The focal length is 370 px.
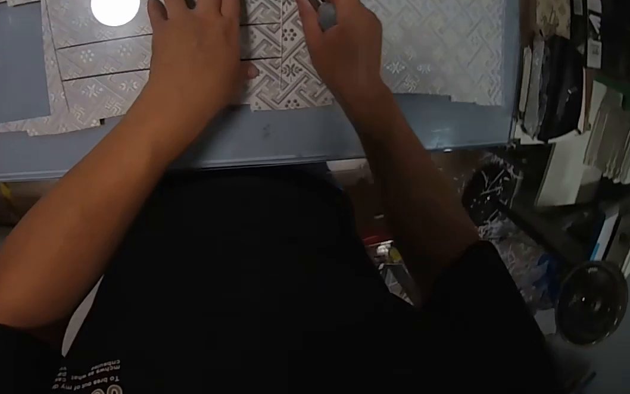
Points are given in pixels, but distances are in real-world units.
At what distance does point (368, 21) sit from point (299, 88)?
0.425 ft

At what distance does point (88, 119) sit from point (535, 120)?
66.8 cm

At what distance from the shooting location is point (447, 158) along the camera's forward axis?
1.73 metres

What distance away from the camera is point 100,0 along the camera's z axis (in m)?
1.20

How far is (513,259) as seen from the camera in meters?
2.18

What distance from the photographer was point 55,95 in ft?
1.09

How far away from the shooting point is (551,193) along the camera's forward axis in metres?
1.32

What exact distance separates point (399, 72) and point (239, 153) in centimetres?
23.5

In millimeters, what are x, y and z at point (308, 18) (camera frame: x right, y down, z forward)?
(0, -180, 343)

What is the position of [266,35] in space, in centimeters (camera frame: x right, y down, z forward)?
(-4.9, -18.1, 38.2)

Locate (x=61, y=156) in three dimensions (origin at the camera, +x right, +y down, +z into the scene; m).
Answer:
(-0.308, -0.043, 0.369)

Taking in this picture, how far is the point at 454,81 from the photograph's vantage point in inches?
19.01

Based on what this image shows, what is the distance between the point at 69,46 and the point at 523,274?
2755 mm

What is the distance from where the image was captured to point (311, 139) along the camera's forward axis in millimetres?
463

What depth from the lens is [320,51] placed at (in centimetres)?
34.9

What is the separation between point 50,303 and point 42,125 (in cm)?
24.9

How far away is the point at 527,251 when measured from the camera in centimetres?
219.6
